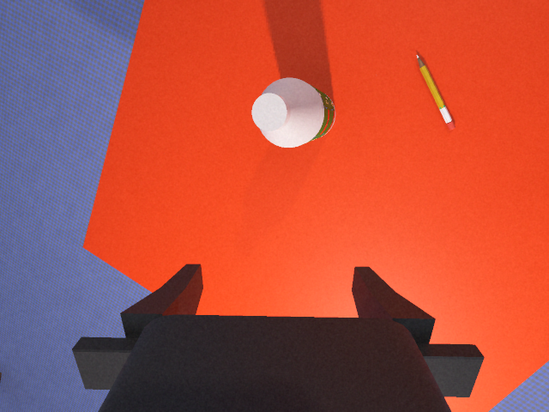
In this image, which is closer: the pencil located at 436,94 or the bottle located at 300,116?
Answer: bottle
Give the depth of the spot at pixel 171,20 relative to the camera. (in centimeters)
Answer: 46.7
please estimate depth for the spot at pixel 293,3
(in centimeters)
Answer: 41.3
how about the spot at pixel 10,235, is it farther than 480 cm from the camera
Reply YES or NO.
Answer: NO
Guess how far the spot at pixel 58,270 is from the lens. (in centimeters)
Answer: 193.8
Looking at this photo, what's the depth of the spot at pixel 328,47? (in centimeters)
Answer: 41.6
